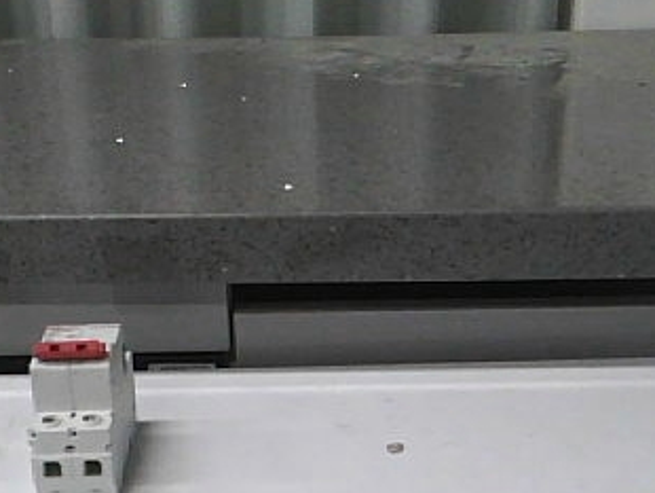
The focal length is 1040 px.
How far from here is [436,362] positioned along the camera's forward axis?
599 millimetres

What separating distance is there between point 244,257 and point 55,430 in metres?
0.152

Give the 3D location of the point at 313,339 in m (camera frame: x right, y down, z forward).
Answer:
(-0.008, 0.053, 0.591)

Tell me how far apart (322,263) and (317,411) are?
7.9 centimetres

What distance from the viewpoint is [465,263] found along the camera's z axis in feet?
1.847

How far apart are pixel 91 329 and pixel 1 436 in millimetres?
91

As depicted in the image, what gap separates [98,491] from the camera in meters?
0.454

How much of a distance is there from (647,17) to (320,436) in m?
0.777

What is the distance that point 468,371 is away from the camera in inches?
23.09

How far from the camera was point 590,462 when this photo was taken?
0.495 metres

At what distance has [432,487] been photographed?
1.556 ft

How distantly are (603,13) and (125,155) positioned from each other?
2.132ft

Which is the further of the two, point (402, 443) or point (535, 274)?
point (535, 274)

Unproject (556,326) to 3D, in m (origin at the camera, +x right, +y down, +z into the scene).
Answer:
(0.130, 0.046, 0.594)

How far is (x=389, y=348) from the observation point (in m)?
0.595

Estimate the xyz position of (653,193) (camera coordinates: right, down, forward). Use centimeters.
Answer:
(18.0, -2.9, 58.2)

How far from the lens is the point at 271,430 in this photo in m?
0.525

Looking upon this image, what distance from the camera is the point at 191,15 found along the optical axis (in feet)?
3.439

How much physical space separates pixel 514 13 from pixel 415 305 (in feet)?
1.949

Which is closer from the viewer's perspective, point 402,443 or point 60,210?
point 402,443
